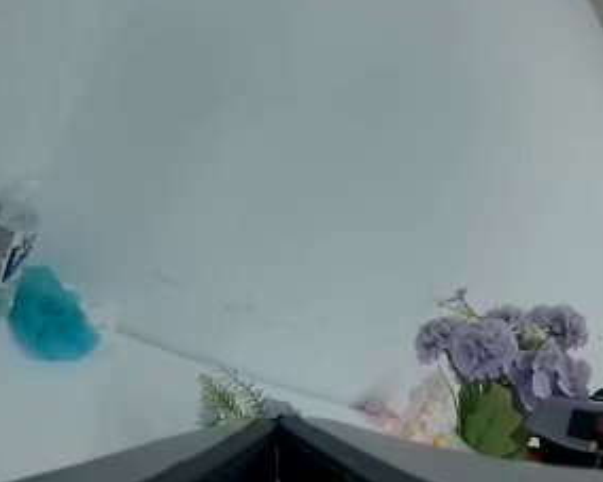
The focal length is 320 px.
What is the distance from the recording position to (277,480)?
9.4cm

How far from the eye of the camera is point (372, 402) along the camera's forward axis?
75.2 centimetres

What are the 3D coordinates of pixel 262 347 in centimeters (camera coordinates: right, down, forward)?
(-7.6, 21.1, 61.1)

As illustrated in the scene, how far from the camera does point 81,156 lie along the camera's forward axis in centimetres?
43.3

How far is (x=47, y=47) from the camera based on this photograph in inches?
11.67

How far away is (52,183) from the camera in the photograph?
1.381ft

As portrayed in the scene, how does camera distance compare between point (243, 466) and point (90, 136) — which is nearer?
point (243, 466)

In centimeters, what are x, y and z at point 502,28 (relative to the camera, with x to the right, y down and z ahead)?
(55.7, -58.0, 72.8)

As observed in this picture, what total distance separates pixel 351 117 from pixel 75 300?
0.59 metres

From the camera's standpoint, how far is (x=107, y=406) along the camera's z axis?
31.8cm

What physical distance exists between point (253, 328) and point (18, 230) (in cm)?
42.7

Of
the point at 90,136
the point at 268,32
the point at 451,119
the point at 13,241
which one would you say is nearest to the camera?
the point at 13,241

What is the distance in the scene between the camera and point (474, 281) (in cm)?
81.5

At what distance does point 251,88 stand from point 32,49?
338 millimetres

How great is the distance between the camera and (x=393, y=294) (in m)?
0.71

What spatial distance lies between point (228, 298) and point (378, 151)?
41.3 centimetres

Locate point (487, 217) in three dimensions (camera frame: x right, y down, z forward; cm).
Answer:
(48.7, -6.3, 79.3)

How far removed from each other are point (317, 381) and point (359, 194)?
1.353ft

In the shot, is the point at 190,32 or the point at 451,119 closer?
the point at 190,32

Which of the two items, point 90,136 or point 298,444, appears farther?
point 90,136

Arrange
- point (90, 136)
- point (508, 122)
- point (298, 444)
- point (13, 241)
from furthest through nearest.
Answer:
point (508, 122) > point (90, 136) > point (13, 241) > point (298, 444)

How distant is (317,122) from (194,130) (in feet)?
0.73

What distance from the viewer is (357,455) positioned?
3.00 inches
